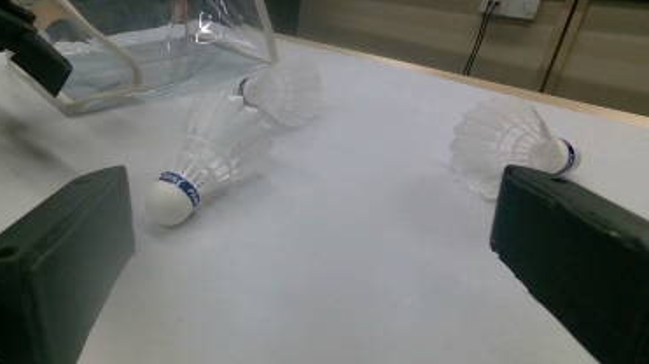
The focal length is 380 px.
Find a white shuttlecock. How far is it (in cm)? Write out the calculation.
Pixel: (228, 140)
Endpoints: (185, 219), (242, 104)
Apparent span = sqrt((242 - 185)**2 + (219 - 104)**2) = 128 px
Actual span ~ 7.3 cm
Distance = focal length * actual span / apparent span = 380 * 7.3 / 128 = 21.7 cm
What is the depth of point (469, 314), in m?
0.162
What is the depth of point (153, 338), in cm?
15.0
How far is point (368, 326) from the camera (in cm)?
15.6
